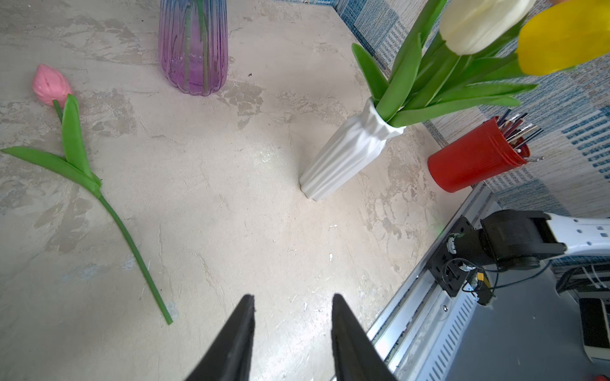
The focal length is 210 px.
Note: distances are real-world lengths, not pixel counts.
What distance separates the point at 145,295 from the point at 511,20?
14.51 inches

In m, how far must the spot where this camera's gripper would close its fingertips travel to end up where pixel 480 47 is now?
0.181

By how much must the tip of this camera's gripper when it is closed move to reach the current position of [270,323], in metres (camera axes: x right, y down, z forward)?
(-0.032, 0.114, 0.176)

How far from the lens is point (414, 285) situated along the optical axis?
386mm

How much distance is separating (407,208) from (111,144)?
530mm

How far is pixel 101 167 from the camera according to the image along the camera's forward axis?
27.1 cm

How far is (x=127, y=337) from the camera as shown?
0.713 ft

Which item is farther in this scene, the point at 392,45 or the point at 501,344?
the point at 392,45

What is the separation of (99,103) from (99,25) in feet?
0.526

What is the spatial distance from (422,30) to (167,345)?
365 mm

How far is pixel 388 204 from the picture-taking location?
444 mm

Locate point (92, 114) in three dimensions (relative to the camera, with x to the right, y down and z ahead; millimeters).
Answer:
(-278, -91, 293)

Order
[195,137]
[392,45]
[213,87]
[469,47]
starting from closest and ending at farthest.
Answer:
[469,47]
[195,137]
[213,87]
[392,45]

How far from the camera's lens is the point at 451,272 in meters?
0.414

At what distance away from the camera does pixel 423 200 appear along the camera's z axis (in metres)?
0.494

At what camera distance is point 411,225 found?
1.461ft

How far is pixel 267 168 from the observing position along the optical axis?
365mm

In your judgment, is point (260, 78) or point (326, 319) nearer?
point (326, 319)

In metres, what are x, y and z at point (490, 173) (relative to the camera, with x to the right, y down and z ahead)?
(0.429, -0.022, 0.466)

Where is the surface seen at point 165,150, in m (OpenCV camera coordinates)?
(-0.188, -0.047, 0.311)

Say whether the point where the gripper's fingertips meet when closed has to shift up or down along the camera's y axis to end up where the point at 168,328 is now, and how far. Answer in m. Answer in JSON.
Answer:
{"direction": "down", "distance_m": 0.096}

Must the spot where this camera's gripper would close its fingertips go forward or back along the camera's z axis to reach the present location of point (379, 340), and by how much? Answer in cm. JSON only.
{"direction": "back", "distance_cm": 2.8}

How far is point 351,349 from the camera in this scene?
0.072 meters

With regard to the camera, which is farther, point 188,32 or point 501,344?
point 501,344

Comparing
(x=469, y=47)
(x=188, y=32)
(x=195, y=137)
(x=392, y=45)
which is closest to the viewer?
(x=469, y=47)

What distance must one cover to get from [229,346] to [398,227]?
1.403 ft

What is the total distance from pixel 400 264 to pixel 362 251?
8.4cm
